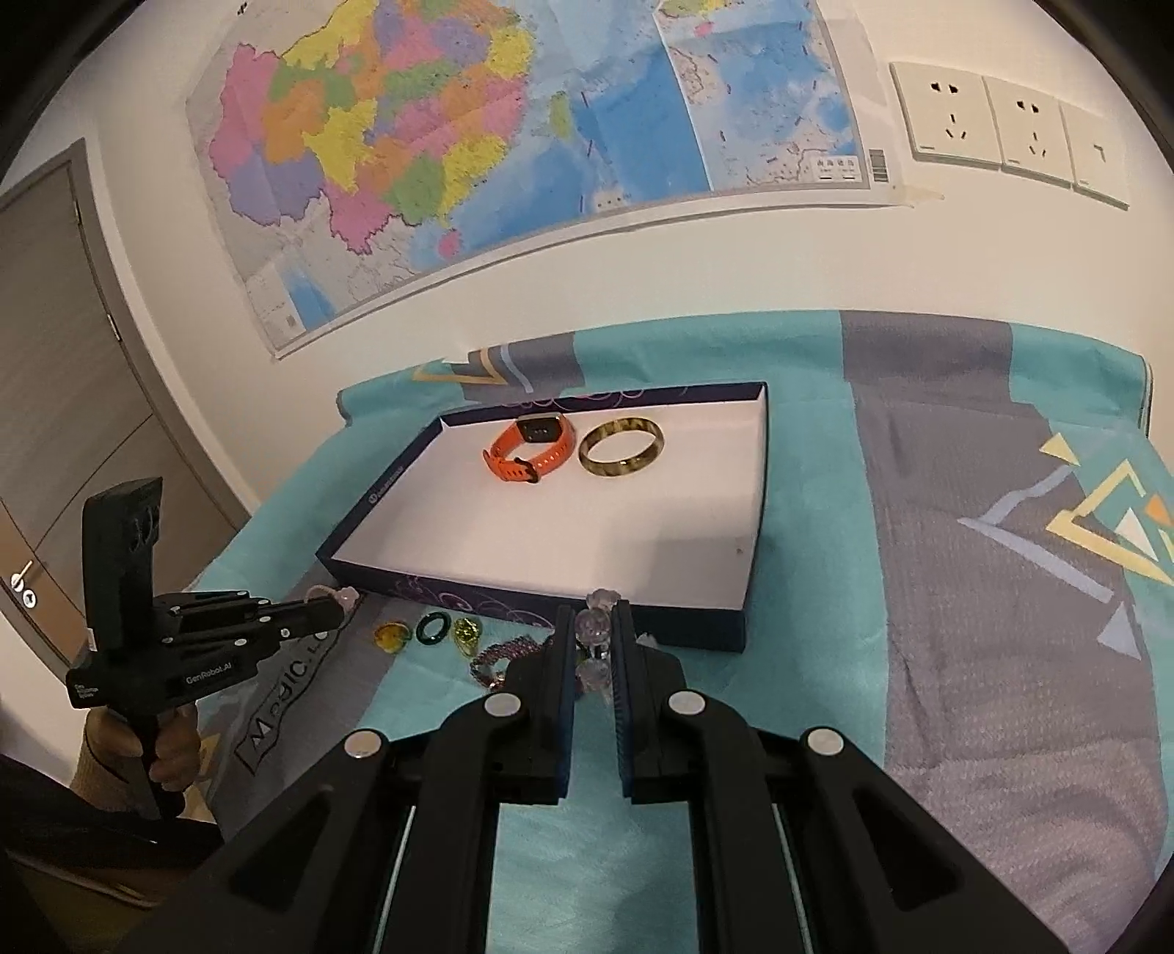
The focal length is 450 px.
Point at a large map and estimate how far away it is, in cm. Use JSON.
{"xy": [401, 140], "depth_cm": 33.0}
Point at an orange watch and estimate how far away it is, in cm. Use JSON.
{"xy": [536, 428], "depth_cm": 35.8}
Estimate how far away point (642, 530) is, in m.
0.26
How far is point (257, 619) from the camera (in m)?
0.19
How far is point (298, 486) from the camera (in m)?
0.50
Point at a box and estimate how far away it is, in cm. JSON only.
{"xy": [438, 531], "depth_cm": 31.8}
